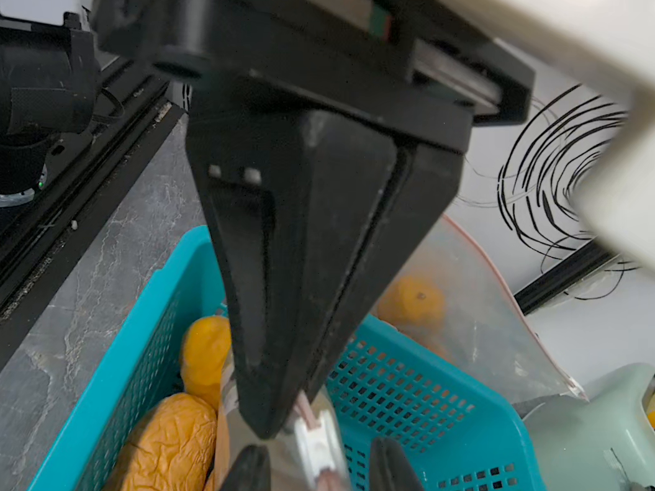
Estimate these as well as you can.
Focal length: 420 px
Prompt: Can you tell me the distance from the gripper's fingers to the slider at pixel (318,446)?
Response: around 0.8 centimetres

